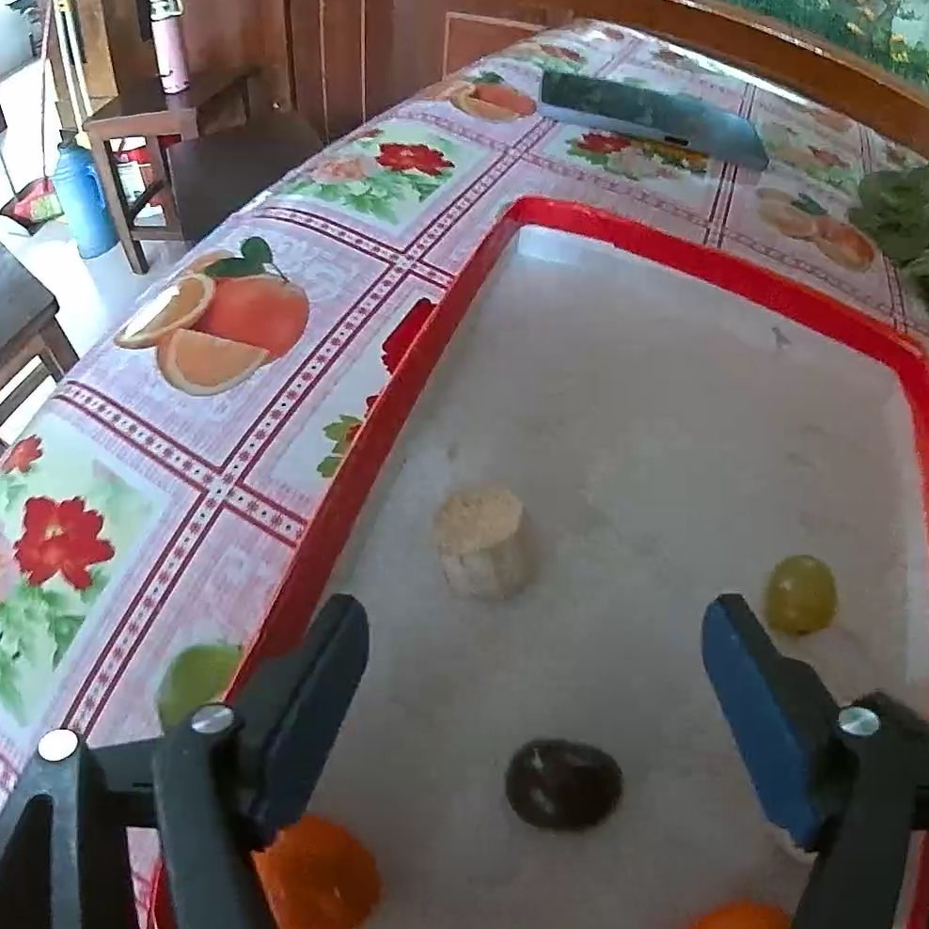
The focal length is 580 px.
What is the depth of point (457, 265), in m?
0.238
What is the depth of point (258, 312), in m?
0.199
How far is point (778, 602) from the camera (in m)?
0.158
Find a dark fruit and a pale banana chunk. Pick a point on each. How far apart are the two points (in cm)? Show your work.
Dark fruit: pixel (561, 781), depth ~ 11.6 cm
Pale banana chunk: pixel (480, 542), depth ~ 14.5 cm
Difference in the image plane ~ 5.6 cm
Depth difference = 14.5 - 11.6 = 2.9 cm
Straight-line distance = sqrt(difference in the image plane**2 + depth difference**2) = sqrt(5.6**2 + 2.9**2) = 6.3 cm
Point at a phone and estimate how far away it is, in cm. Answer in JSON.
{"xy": [651, 117], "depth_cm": 34.3}
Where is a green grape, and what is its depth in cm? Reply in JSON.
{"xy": [801, 592], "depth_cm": 15.5}
